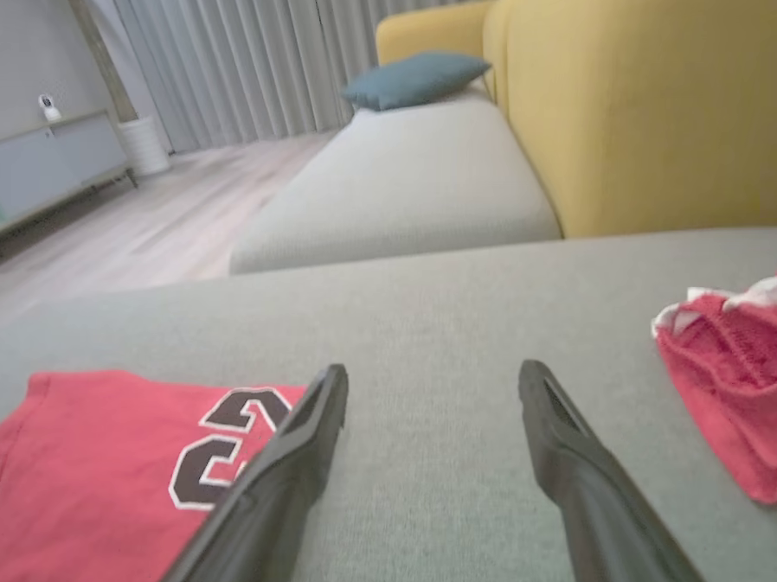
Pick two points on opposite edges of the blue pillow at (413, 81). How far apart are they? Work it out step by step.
Real size: about 53.4 cm
Edge pixels: (350, 102), (481, 59)
Size in the image = sqrt((481 - 350)^2 + (102 - 59)^2) = 138 px
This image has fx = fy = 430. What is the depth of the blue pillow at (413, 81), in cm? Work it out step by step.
Depth = focal length * real size / size in the image = 430 * 53.4 / 138 = 166.4 cm
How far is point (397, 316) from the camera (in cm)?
37.0
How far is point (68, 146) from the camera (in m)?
2.309
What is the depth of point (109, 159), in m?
2.596
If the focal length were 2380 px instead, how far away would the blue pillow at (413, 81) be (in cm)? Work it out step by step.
Depth = focal length * real size / size in the image = 2380 * 53.4 / 138 = 921.0 cm
